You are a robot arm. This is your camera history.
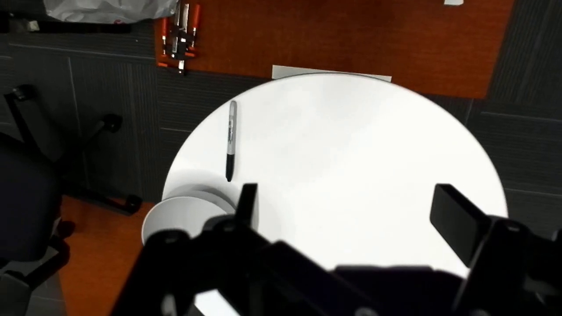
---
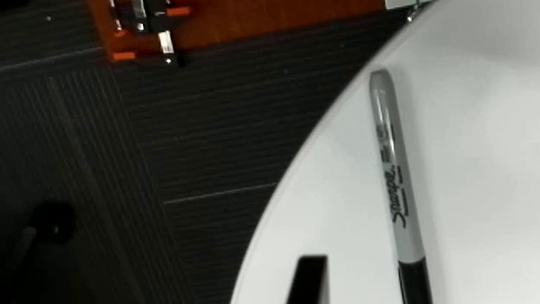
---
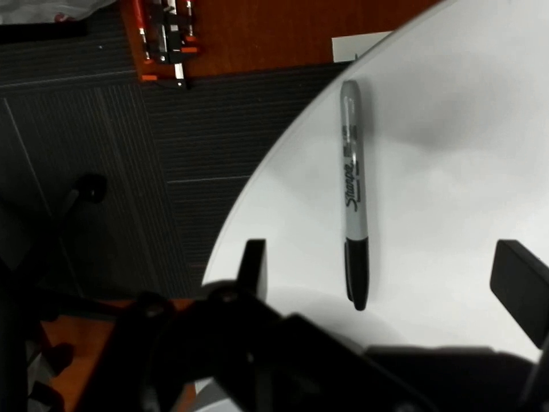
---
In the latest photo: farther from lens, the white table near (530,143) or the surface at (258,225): the surface at (258,225)
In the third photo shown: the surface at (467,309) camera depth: 26.7 cm
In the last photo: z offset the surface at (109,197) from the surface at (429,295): 85.9 cm
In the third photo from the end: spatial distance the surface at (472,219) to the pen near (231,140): 44.0 cm
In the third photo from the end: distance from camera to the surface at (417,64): 118.1 cm
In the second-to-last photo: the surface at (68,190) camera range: 117.4 cm
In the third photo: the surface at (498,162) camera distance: 22.6 cm
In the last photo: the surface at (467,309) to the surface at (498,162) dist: 10.0 cm
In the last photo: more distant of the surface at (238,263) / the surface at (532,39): the surface at (238,263)
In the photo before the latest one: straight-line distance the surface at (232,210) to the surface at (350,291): 81.1 cm
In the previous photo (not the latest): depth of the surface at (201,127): 107.9 cm
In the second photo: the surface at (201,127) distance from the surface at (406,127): 81.6 cm
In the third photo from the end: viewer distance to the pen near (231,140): 53.1 cm
